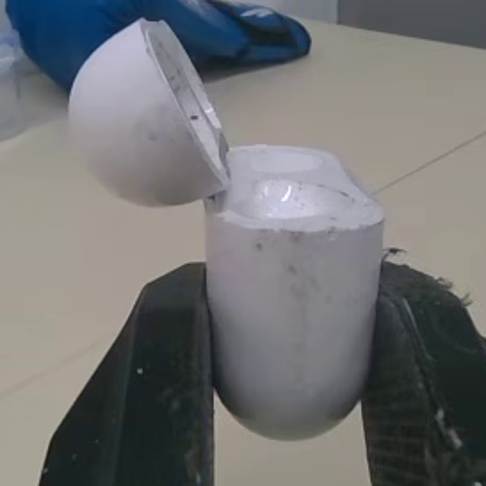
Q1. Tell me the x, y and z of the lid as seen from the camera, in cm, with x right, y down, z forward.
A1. [-1.0, -1.2, 7.1]

